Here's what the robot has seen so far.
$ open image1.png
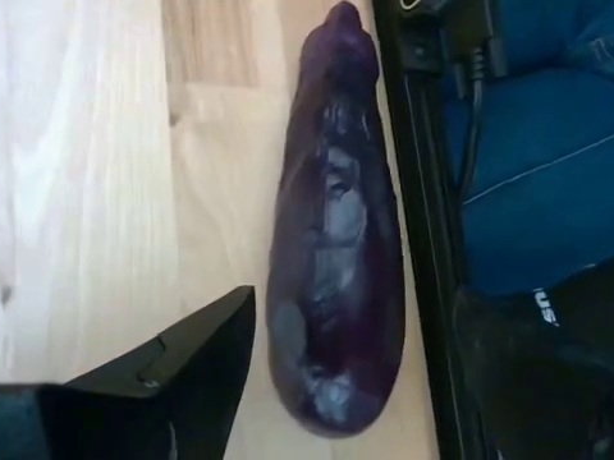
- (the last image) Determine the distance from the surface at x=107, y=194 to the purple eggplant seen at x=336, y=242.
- 7.6 cm.
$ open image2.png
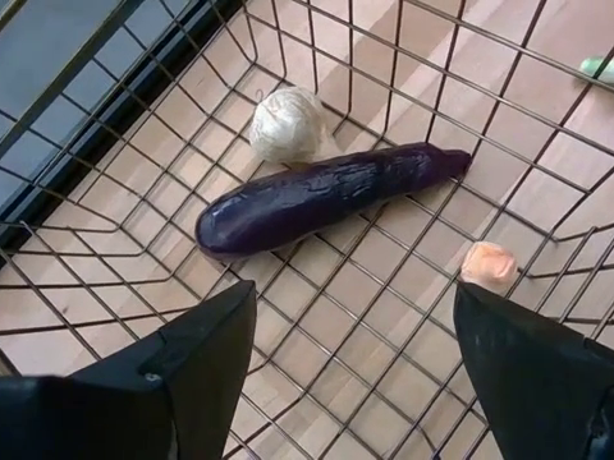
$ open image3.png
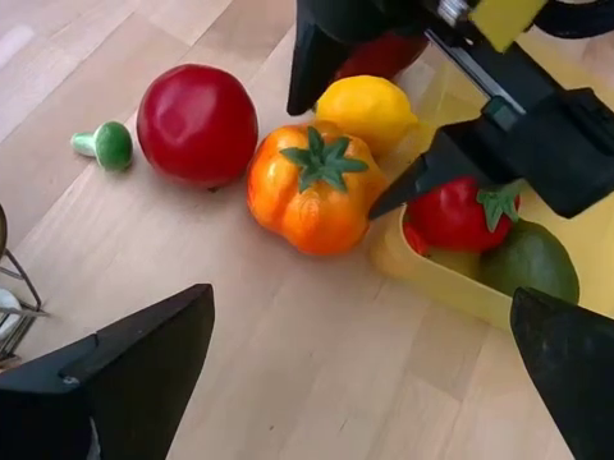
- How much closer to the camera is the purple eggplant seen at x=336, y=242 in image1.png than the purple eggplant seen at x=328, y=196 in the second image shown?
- 9.7 cm.
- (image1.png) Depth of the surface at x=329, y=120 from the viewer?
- 13.7 cm.
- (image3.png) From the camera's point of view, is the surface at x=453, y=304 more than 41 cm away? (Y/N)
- N.
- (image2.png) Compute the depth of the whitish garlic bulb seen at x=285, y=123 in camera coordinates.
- 23.8 cm.
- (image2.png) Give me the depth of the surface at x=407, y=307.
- 23.7 cm.
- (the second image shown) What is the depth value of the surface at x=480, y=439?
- 20.9 cm.
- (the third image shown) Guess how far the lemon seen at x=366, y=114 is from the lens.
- 26.3 cm.
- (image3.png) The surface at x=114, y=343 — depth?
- 7.1 cm.
